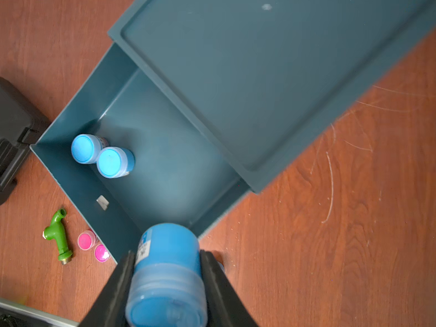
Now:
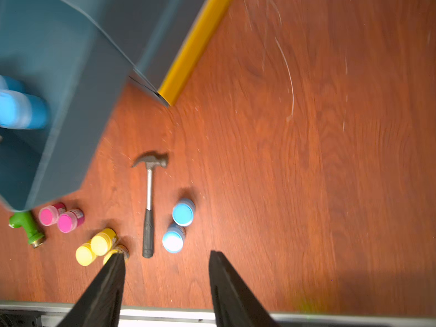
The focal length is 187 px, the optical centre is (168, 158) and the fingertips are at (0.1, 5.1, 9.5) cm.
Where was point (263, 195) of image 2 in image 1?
[288, 279]
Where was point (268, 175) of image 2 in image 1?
[296, 264]
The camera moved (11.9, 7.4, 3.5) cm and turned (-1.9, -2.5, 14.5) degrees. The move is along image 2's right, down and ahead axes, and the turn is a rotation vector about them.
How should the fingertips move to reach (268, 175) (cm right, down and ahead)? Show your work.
In image 1: (296, 264)
Lens distortion: small
Without the rotation = (296, 264) rotated by (1.9, 2.5, -14.5) degrees = (329, 223)
Disparity in x = 329 - 268 = 61 px
Pixels from centre = 329 - 168 = 161 px
Depth = (focal length * move right - pixels from centre * move ahead) / disparity = (187 * 11.9 - 161 * 3.5) / 61 = (2225.3 - 563.5) / 61 = 1661.8 / 61 = 27.2 cm
Right of the camera ≈ 14.7 cm
Down from the camera ≈ 2.3 cm
From the fingertips = (right, down, depth) - fingertips = (14.7, 2.3, 27.2) - (0.1, 5.1, 9.5) = (14.6, -2.8, 17.7) cm
Between the fingers? no
